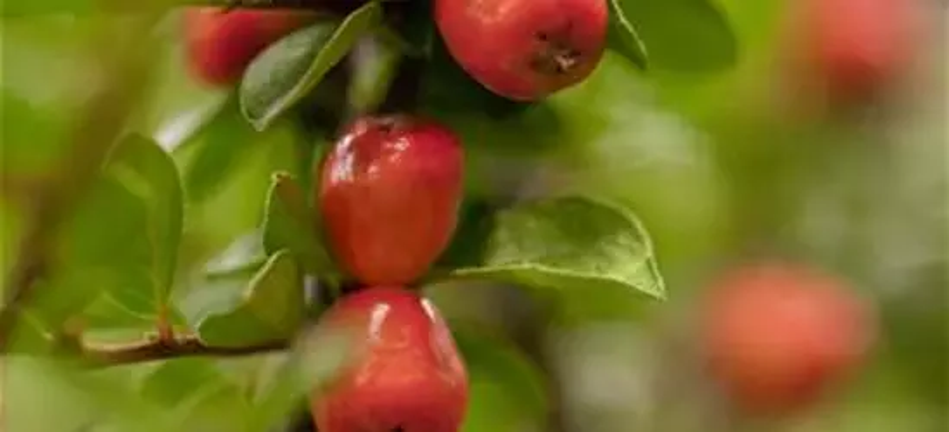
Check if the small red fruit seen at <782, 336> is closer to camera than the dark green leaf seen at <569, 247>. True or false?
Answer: False.
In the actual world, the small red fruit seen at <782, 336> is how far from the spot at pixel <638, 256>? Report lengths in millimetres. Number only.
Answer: 53
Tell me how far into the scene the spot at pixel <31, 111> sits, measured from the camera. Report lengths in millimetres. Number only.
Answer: 123
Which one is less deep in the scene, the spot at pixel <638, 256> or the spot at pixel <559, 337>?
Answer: spot at pixel <638, 256>
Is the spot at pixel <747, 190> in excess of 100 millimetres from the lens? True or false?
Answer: True.
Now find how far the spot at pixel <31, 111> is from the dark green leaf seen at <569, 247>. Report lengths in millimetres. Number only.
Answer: 27
